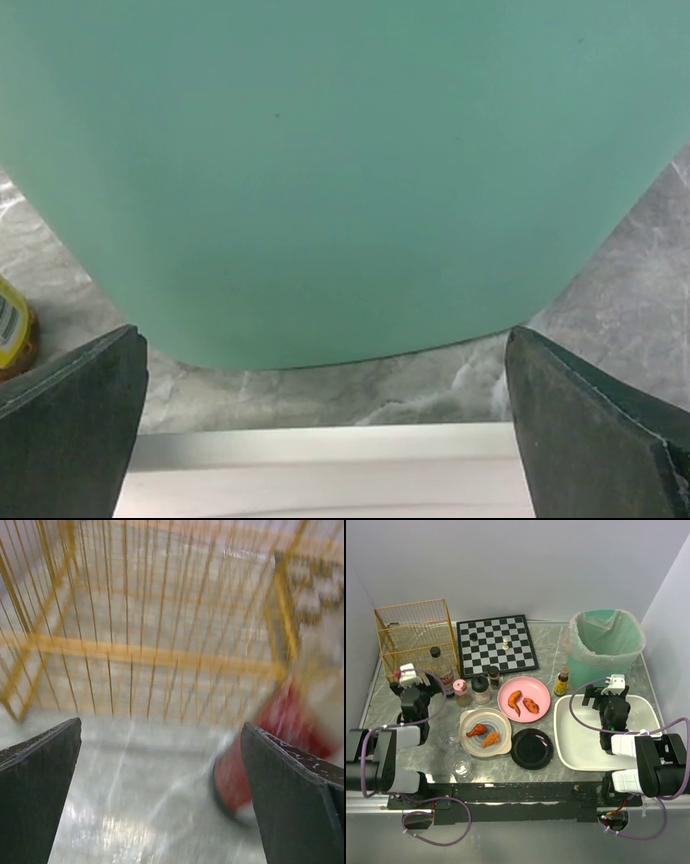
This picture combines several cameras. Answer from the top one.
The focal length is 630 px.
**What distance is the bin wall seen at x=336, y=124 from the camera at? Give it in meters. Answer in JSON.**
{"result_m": 0.113}

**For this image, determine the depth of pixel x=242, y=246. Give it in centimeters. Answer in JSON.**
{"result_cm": 14.8}

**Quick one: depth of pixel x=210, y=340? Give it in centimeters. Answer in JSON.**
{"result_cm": 20.4}

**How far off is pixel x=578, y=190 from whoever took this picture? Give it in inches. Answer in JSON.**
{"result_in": 6.0}

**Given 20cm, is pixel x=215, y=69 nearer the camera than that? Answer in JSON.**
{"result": true}

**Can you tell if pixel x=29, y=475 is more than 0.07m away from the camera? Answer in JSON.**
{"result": true}

